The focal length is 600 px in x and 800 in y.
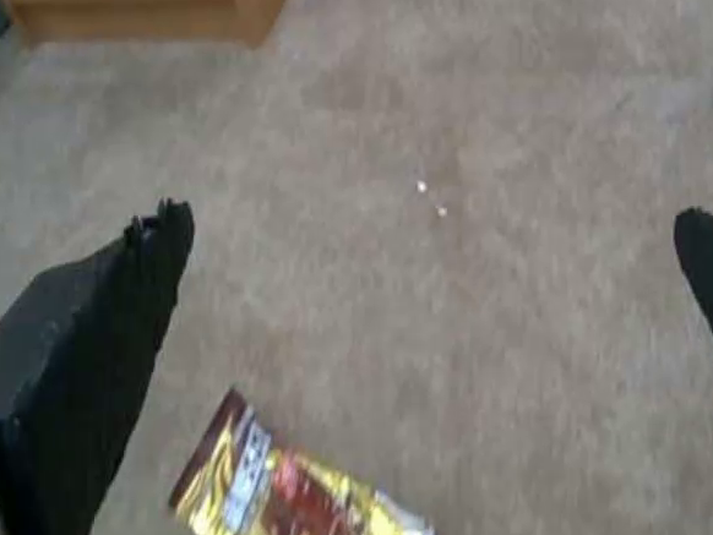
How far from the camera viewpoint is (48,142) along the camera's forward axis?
29.03 inches

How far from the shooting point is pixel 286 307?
0.512m

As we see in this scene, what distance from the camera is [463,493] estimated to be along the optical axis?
1.288ft

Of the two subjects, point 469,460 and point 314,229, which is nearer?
point 469,460

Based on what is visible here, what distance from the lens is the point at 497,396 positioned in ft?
1.379

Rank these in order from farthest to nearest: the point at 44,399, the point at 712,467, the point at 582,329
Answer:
the point at 582,329
the point at 712,467
the point at 44,399

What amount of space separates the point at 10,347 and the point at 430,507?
1.120 feet

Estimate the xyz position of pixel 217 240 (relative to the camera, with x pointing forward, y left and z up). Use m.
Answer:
(0.575, 0.131, 0.020)

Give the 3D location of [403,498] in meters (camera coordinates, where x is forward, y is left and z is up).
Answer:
(0.401, -0.032, -0.115)

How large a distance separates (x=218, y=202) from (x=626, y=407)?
39.9 cm

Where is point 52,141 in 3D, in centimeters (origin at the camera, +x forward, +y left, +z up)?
(73.5, 36.8, 11.6)

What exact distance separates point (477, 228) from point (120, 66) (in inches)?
20.92

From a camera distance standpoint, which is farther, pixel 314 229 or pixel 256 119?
pixel 256 119

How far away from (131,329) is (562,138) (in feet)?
1.608

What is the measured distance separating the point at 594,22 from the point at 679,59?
93 mm

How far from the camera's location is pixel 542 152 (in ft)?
1.726

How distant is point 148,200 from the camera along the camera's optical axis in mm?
634

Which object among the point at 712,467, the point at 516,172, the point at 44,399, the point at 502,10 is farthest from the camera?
the point at 502,10

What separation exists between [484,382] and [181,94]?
0.473 m

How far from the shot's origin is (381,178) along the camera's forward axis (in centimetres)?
56.2

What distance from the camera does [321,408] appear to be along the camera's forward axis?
1.488 ft

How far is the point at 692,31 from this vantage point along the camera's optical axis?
557mm

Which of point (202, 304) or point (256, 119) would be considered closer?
point (202, 304)
